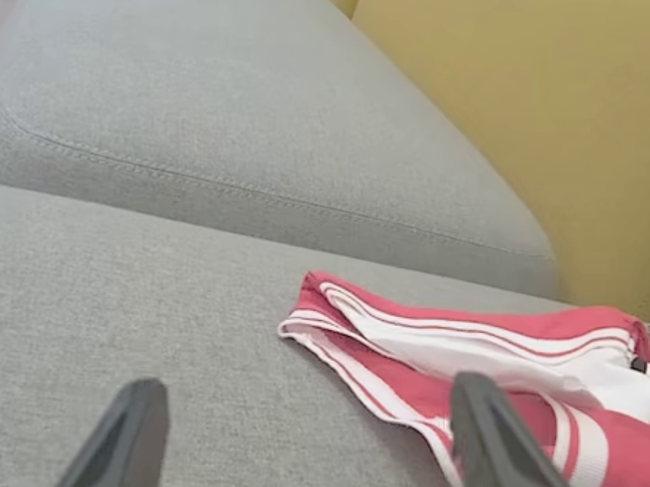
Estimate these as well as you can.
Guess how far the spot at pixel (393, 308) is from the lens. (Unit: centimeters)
33.7

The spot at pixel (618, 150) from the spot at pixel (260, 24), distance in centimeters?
45.5

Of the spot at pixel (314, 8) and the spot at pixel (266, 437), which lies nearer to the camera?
spot at pixel (266, 437)

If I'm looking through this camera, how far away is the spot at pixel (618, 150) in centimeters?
74.6

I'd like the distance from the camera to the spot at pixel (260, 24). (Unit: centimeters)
93.1

